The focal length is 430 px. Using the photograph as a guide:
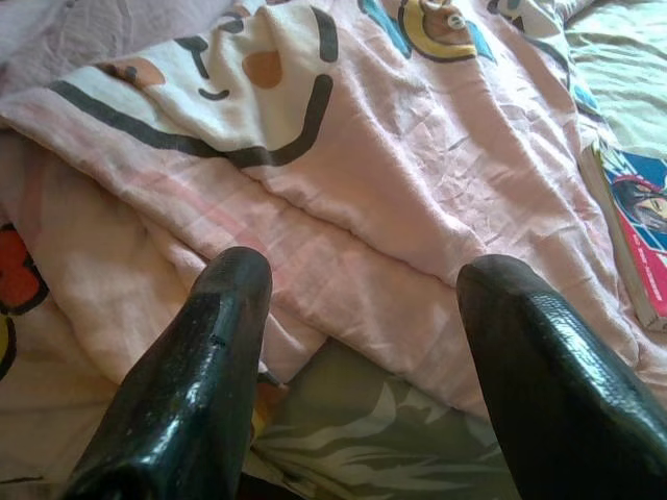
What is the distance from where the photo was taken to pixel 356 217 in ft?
0.748

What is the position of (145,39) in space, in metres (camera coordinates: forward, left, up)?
(0.280, 0.126, 0.143)

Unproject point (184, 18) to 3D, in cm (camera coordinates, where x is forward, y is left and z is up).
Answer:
(30.6, 10.9, 17.2)

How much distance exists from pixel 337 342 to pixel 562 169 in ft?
0.676

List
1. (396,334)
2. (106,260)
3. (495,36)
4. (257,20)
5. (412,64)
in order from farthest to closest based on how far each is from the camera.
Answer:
(495,36), (412,64), (257,20), (396,334), (106,260)

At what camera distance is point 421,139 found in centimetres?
25.9

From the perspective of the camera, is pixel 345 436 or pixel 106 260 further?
pixel 345 436

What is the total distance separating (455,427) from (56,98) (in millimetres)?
272

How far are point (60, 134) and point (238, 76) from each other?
0.099 m

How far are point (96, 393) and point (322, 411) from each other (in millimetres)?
121

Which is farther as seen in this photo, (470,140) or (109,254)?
(470,140)

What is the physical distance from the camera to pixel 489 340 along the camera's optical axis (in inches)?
3.36

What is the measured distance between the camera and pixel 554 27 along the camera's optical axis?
1.250 ft

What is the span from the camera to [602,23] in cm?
51.8

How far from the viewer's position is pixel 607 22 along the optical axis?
52.1 centimetres

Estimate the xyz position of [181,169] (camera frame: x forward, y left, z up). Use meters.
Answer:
(0.209, 0.075, 0.040)

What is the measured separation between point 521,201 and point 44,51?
0.319 metres

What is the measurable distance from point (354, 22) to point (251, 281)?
24.5 cm

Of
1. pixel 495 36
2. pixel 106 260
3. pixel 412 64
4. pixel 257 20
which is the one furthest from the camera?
pixel 495 36

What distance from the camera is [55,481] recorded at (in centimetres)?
22.4

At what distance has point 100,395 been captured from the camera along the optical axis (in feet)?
0.667

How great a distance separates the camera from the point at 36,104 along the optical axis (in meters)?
0.191
